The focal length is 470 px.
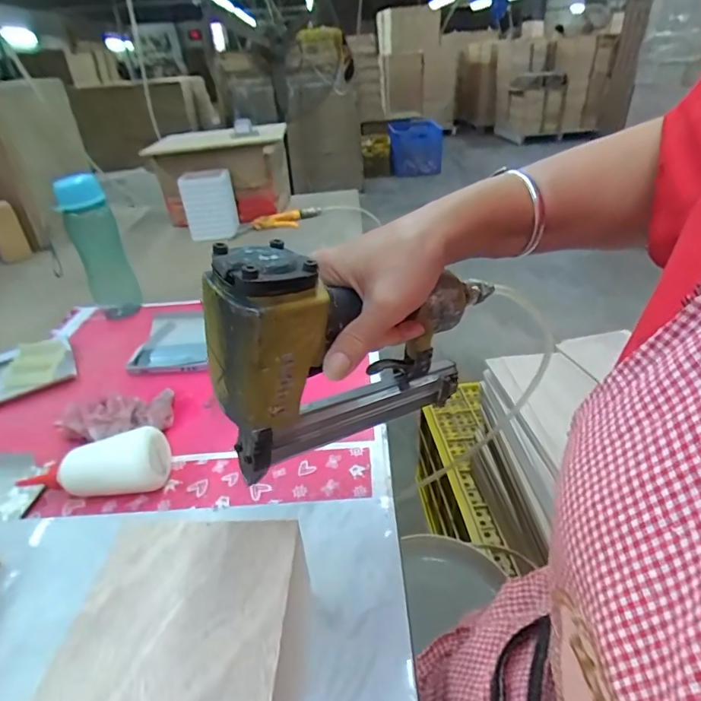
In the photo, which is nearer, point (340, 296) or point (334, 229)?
point (340, 296)

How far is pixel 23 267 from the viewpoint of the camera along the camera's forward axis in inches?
42.55

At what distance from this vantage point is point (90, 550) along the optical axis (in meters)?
0.416

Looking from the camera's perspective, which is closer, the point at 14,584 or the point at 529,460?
the point at 14,584

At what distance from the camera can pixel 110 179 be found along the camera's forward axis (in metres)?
2.051

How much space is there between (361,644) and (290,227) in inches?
42.37

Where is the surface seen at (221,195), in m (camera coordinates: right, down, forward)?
(-0.323, -0.390, 1.185)

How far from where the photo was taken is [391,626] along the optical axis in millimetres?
348

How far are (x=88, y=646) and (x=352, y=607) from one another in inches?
7.09

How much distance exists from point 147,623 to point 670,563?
266 mm

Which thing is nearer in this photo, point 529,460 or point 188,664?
point 188,664

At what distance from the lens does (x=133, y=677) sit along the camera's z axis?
24.7 cm

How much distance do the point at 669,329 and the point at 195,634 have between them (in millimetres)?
282

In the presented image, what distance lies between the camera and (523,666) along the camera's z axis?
306mm

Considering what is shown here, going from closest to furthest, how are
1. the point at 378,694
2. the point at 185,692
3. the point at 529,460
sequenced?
1. the point at 185,692
2. the point at 378,694
3. the point at 529,460

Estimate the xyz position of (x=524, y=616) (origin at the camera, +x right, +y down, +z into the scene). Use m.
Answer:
(0.127, 0.195, 0.345)

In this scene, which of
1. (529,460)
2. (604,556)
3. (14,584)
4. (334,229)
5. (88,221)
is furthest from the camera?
(334,229)

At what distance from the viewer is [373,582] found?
378mm

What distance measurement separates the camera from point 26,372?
2.321 feet

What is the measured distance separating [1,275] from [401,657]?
43.90 inches

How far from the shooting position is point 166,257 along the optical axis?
124.5 cm

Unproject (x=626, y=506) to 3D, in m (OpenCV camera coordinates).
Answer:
(0.100, 0.057, 0.172)

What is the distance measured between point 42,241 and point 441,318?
3.981 feet
